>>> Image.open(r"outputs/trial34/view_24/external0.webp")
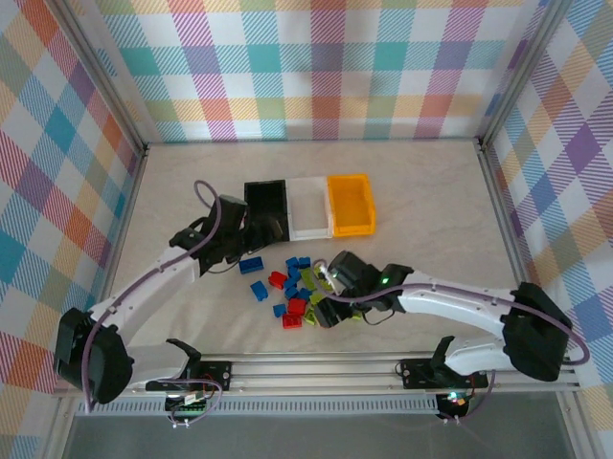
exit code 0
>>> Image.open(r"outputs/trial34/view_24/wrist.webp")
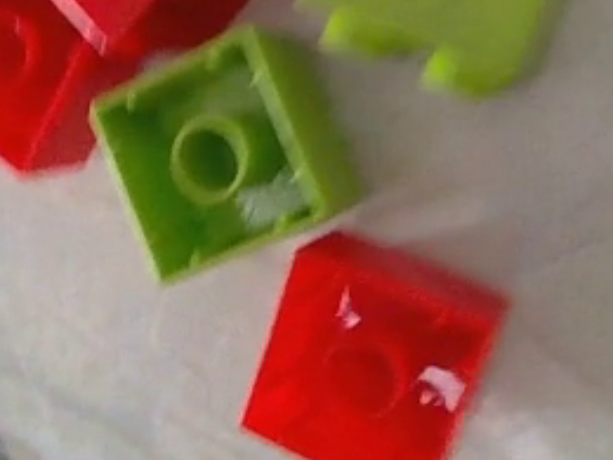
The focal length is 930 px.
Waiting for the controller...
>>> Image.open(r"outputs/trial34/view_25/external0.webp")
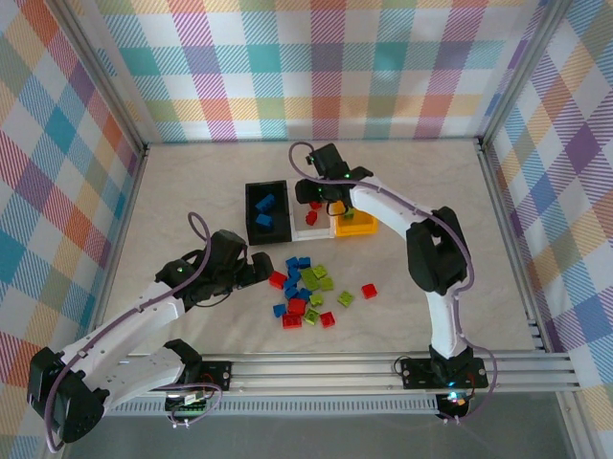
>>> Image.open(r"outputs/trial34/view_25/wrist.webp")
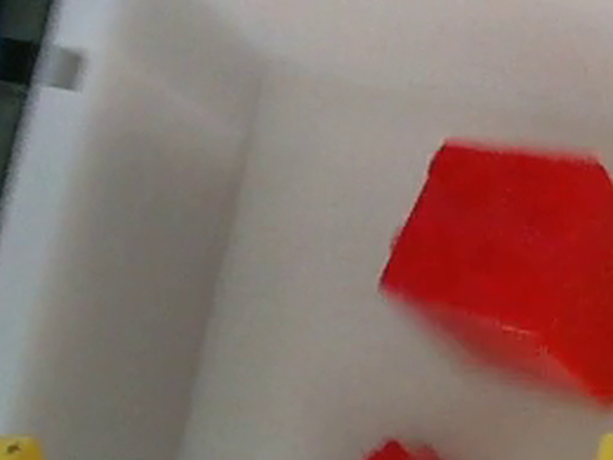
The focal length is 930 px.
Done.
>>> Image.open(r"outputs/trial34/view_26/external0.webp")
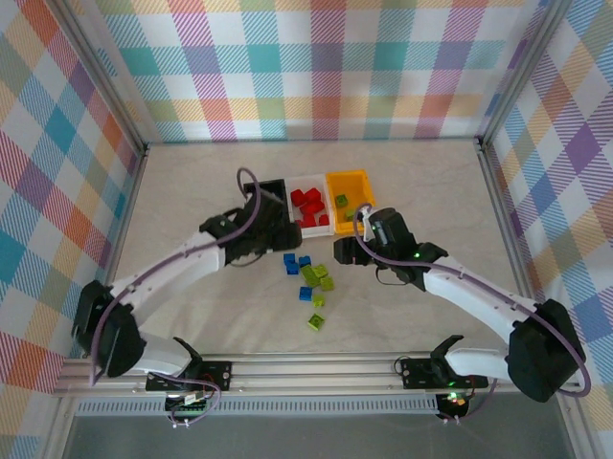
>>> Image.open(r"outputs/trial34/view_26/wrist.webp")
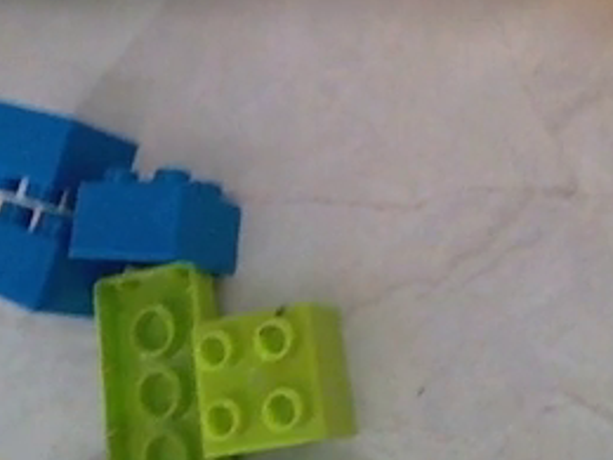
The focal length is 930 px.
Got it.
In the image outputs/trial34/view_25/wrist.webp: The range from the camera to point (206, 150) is 8 inches.
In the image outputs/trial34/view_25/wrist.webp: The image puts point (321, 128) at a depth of 8 inches.
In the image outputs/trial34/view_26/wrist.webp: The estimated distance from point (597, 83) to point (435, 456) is 4 inches.
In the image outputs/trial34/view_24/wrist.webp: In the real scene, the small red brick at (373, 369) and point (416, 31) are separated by 2 inches, point to point.
